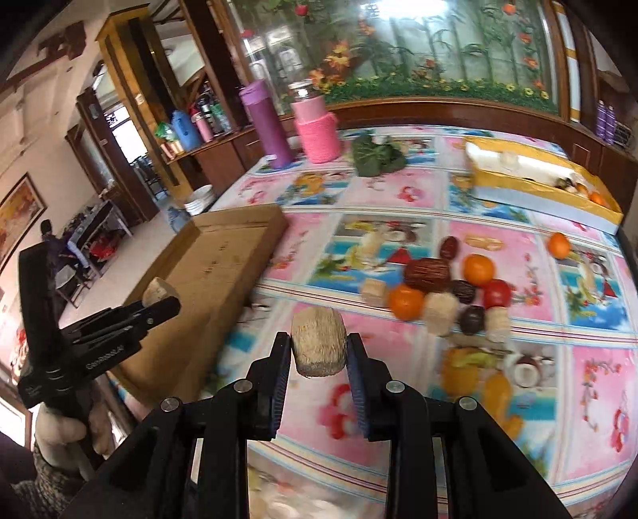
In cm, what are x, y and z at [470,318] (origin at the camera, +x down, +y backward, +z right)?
(3.5, -16.7, 12.6)

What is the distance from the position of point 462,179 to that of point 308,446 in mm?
409

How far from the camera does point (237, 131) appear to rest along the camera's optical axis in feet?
4.512

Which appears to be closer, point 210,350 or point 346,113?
point 210,350

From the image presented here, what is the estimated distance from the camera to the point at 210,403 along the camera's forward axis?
0.070 meters

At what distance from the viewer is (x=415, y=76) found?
0.860 metres

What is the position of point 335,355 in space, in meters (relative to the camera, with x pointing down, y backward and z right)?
(0.038, -0.112, 0.009)

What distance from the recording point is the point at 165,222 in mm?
2699

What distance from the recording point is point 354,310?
8.97 inches

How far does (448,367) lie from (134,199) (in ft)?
13.332

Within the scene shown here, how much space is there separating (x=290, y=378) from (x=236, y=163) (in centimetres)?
158.2

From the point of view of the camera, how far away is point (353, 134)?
53.6cm

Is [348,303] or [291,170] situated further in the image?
[291,170]

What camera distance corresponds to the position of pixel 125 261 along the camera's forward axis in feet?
7.946

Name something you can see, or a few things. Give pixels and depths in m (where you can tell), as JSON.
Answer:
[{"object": "table", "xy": [399, 207], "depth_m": 0.311}, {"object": "purple flask", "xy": [265, 123], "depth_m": 0.458}, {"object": "yellow-rimmed tray", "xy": [529, 192]}, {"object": "pink-sleeved jar", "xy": [317, 129], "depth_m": 0.426}]

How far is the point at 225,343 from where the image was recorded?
0.793ft

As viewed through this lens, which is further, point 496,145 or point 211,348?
point 496,145

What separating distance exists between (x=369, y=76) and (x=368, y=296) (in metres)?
1.347
